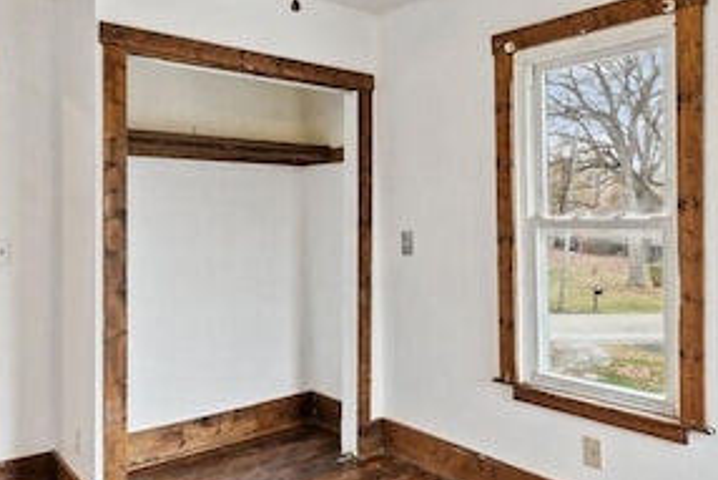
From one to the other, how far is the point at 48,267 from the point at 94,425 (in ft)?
3.14

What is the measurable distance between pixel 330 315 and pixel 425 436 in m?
1.07

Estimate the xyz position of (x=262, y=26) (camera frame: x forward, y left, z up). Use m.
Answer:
(3.62, 0.50, 1.12)

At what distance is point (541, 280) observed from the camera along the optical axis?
3366 mm

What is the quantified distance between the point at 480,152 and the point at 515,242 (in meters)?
0.51

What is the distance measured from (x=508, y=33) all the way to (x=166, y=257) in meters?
2.34

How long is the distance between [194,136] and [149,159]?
29 centimetres

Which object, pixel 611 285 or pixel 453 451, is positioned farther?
pixel 453 451

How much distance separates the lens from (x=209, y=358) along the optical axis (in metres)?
4.39

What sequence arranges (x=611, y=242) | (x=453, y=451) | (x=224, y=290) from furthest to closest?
(x=224, y=290), (x=453, y=451), (x=611, y=242)

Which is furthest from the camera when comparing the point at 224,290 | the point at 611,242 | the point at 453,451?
the point at 224,290

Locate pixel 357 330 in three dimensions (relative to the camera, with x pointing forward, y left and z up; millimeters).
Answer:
(4144, 0, -513)

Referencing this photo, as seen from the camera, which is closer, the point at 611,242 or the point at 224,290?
the point at 611,242

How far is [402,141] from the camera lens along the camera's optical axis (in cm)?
401

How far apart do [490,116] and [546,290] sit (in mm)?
896

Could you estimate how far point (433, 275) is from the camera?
3878mm

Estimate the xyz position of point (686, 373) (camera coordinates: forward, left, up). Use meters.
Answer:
(2.72, -1.26, -0.50)

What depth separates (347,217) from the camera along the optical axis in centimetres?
415

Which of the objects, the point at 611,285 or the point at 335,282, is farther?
the point at 335,282

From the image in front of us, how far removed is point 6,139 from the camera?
11.8ft

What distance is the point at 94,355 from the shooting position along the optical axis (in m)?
3.20

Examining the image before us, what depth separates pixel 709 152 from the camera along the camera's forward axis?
2.61 metres

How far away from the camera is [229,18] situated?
3486 millimetres
